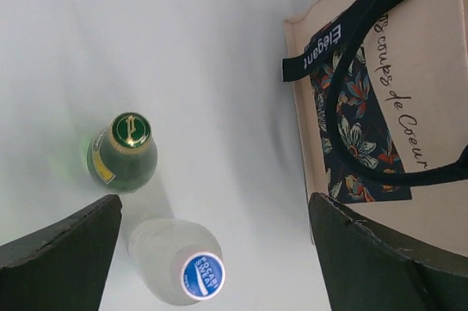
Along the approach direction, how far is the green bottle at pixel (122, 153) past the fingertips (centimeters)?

7.3 cm

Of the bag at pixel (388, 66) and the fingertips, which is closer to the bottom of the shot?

The fingertips

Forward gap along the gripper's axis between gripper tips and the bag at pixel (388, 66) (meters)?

0.187 m

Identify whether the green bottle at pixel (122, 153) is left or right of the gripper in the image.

Left

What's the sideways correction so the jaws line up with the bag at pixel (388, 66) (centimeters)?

16.4 cm right

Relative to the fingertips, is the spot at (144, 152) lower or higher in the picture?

Higher

